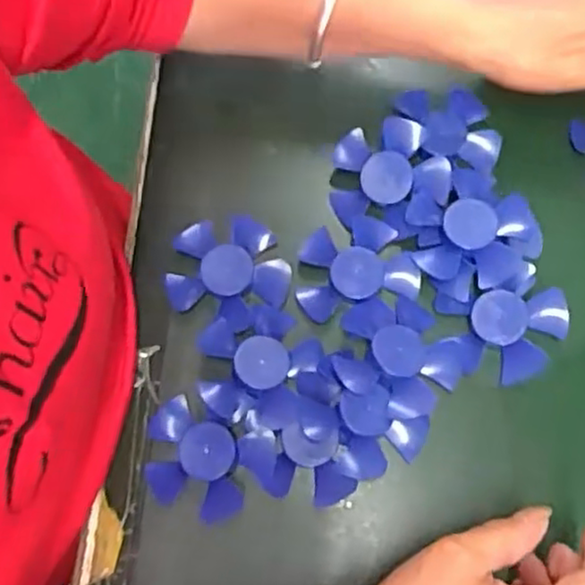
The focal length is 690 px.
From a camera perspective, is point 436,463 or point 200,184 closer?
point 436,463

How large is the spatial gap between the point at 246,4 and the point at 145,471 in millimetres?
265

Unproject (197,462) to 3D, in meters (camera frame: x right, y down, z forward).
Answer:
(-0.052, 0.092, 0.374)

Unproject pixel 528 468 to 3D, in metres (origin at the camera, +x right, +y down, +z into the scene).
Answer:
(0.133, 0.099, 0.386)

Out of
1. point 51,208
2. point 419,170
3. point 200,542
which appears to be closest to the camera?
point 51,208

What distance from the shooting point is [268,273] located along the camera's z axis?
1.350ft

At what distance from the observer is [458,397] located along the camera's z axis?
0.40 metres

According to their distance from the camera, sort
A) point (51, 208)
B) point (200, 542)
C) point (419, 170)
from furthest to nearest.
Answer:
point (419, 170) → point (200, 542) → point (51, 208)

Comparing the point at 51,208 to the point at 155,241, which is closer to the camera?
the point at 51,208

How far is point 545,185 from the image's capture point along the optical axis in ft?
1.41

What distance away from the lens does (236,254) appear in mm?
412

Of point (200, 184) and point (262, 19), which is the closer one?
point (262, 19)

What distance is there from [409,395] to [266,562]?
0.12m

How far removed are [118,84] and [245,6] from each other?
2.959 feet

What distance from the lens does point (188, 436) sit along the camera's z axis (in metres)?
0.38

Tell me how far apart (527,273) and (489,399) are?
7.6 cm

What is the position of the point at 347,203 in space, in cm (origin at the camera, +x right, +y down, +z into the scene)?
(3.4, -5.5, 42.6)

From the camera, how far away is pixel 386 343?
38.4 centimetres

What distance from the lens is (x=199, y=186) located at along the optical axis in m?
0.44

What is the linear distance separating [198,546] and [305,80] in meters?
0.30

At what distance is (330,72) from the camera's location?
1.545 ft

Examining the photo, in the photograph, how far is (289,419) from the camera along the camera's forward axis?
379 mm

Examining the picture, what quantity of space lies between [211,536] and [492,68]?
299 millimetres
